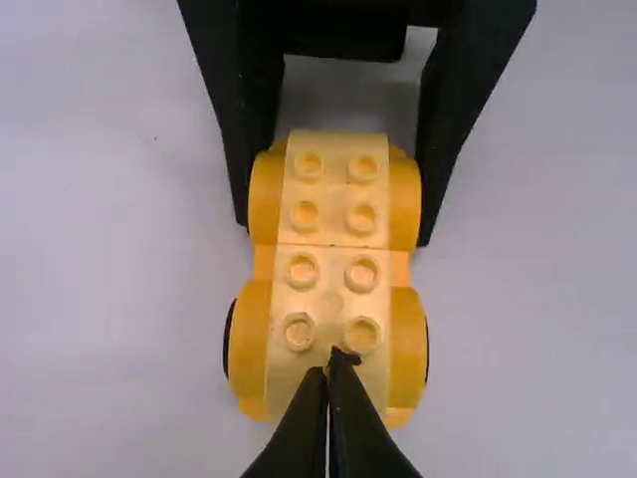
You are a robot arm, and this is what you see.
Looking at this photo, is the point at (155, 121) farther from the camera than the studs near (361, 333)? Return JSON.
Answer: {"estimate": true}
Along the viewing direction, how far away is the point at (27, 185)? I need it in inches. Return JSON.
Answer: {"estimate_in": 6.2}
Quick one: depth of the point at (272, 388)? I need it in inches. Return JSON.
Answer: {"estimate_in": 4.0}
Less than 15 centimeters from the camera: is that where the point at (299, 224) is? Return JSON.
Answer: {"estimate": true}
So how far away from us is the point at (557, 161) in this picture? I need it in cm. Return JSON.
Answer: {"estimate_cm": 16.5}
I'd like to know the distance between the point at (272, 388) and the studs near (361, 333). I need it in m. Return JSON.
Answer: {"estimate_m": 0.028}
